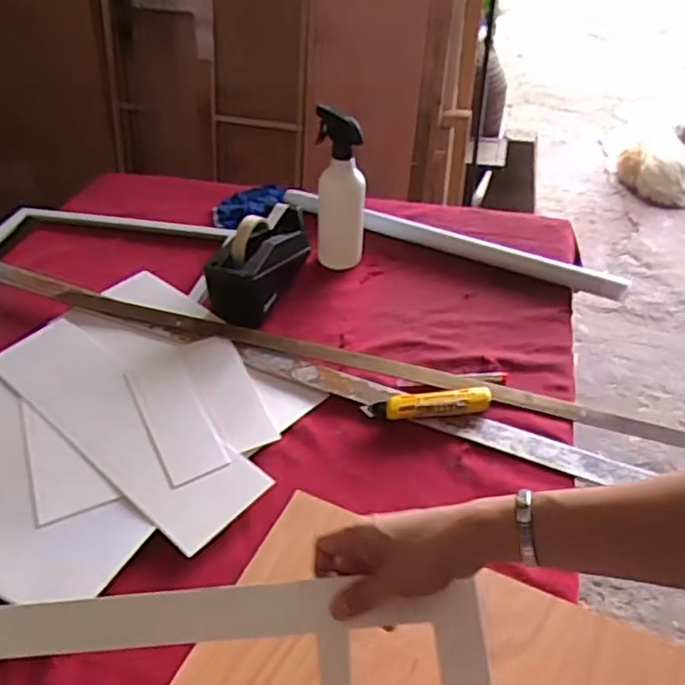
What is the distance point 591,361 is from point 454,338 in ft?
3.96

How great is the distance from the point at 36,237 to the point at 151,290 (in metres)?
0.34

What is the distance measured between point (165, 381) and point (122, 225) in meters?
0.43

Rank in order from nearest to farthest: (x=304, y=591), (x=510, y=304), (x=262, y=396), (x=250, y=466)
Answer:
(x=304, y=591) → (x=250, y=466) → (x=262, y=396) → (x=510, y=304)

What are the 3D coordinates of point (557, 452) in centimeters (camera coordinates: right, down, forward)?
(24.5, 12.5, 73.4)

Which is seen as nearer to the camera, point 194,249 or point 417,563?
point 417,563

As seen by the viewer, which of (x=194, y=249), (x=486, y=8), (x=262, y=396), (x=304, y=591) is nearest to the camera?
(x=304, y=591)

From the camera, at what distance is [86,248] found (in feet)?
3.68

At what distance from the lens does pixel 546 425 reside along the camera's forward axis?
76.8 cm

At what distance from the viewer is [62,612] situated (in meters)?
0.50

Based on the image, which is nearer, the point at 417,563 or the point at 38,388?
the point at 417,563

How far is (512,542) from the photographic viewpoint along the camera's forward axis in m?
0.44

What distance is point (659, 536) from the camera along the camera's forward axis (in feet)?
1.35

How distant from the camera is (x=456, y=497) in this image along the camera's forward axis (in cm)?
70.0

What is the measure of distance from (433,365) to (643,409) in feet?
3.90

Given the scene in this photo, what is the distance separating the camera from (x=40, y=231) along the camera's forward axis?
3.741 ft

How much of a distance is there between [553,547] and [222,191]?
3.088 ft

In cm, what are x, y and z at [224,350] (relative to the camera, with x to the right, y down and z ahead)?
(-15.6, 1.0, 84.9)

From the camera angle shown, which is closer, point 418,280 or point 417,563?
point 417,563

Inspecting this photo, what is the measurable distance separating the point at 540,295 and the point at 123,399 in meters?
0.61

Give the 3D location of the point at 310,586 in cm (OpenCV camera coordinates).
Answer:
(-2.5, 18.9, 50.1)

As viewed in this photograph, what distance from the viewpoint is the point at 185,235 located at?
3.640 ft

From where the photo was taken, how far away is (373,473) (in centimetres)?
71.9
